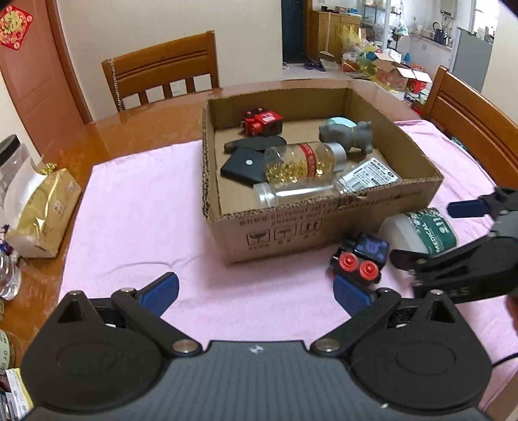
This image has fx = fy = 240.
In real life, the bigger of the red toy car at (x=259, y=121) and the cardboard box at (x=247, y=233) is the cardboard box.
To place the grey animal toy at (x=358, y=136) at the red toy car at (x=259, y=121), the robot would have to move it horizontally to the left in the image.
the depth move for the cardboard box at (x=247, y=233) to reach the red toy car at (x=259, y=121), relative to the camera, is farther
